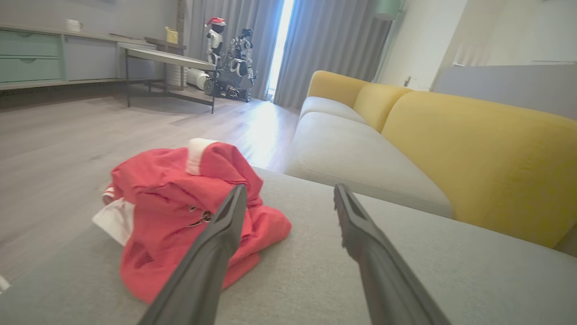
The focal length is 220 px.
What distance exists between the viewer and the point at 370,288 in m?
0.067

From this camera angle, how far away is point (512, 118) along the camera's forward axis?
25.51 inches

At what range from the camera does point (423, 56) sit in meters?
1.953

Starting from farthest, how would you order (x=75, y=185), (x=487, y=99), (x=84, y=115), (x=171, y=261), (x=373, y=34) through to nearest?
1. (x=373, y=34)
2. (x=84, y=115)
3. (x=487, y=99)
4. (x=75, y=185)
5. (x=171, y=261)

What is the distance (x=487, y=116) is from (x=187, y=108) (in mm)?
2294

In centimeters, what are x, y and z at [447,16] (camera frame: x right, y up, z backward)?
(128.0, 125.0, -169.2)

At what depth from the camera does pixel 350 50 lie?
11.073ft

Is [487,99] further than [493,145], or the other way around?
[487,99]

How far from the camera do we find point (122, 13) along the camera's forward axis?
2.171 m

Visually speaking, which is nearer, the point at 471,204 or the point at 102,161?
the point at 471,204

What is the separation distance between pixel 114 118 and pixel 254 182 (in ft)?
5.825

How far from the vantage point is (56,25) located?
1.598 m

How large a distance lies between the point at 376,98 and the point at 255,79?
90.09 inches

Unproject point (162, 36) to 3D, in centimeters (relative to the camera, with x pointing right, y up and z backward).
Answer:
(-165.7, 178.3, -281.9)

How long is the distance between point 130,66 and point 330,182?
236.8 cm

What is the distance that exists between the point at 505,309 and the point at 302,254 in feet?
0.934

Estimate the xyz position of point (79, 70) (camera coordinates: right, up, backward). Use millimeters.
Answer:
(-1622, 790, -1623)

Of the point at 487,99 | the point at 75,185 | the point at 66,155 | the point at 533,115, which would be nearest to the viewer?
the point at 533,115

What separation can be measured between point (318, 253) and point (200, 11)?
4.136 metres

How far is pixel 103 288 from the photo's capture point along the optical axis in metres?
0.210

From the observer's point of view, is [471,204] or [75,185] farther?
[75,185]

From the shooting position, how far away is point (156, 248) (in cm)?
21.3

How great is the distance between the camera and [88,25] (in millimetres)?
1859
